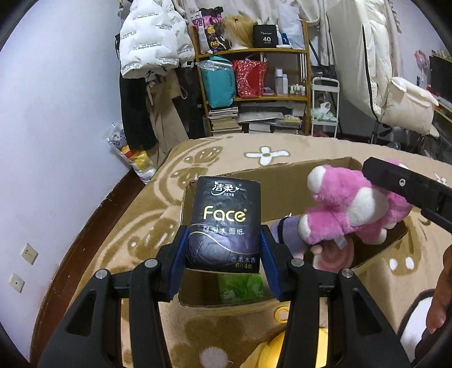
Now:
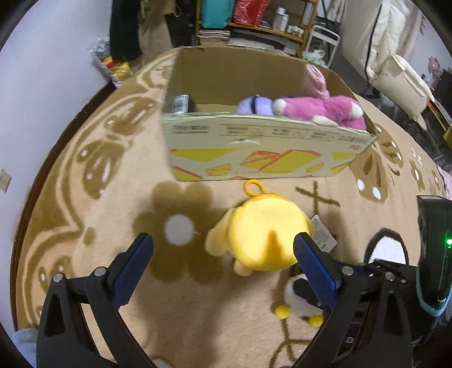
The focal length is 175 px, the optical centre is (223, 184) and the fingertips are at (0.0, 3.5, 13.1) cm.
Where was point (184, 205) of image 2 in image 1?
[216, 337]
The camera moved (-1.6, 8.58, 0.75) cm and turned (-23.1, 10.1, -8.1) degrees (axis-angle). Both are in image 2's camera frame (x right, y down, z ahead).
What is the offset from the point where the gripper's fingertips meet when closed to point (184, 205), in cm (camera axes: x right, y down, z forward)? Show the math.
Same point in image 1: (216, 337)
Lens distortion: too large to triangulate
Depth ≈ 19.7 cm
Right of the camera = (x - centre x) × depth / focal length = (184 - 223) × 19.7 / 175 = -4.4 cm
Down from the camera = (y - centre y) × depth / focal length = (205 - 184) × 19.7 / 175 = 2.4 cm
Offset = (right, down, depth) - fingertips = (-4.4, 2.4, 19.7) - (0.0, 3.5, 13.1) = (-4.4, -1.1, 6.6) cm
Between the fingers? no
